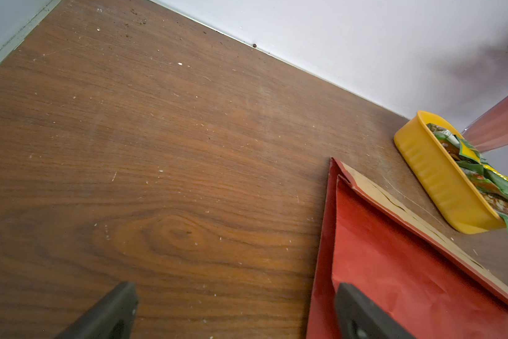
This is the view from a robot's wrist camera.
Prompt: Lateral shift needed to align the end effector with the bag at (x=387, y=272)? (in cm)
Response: right by 17.1 cm

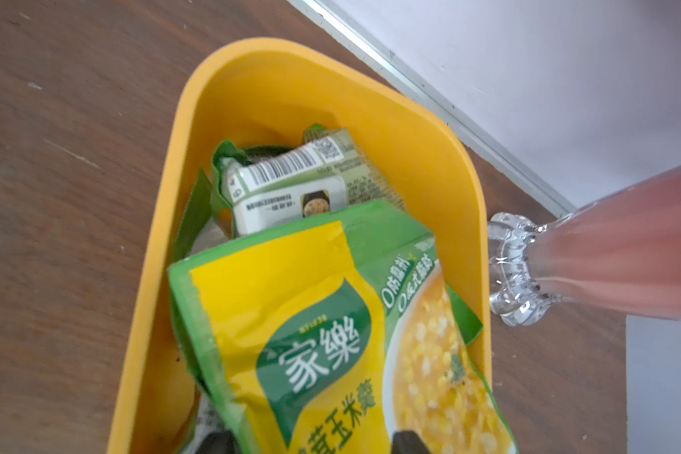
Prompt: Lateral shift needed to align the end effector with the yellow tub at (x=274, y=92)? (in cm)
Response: left by 1.2 cm

